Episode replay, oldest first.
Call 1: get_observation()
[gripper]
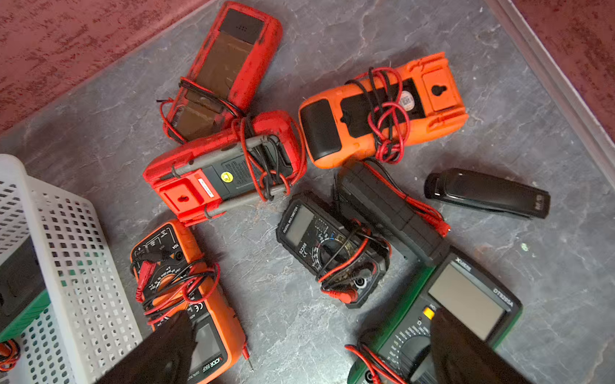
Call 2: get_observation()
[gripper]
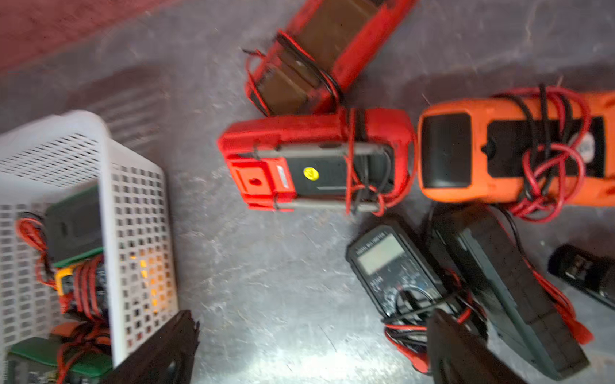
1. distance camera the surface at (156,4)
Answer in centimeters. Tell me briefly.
Maybe 34.9 cm.
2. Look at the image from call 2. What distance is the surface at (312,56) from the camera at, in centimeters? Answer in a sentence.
That's 23.7 cm.
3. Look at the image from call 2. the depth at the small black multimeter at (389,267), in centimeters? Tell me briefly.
Close to 21.8 cm.
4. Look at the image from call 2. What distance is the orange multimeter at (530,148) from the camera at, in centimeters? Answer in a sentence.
It's 17.9 cm away.
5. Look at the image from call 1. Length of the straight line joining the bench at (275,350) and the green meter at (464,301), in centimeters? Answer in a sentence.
The distance is about 21.3 cm.
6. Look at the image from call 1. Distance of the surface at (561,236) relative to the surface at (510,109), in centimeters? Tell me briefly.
Straight line: 13.6 cm.
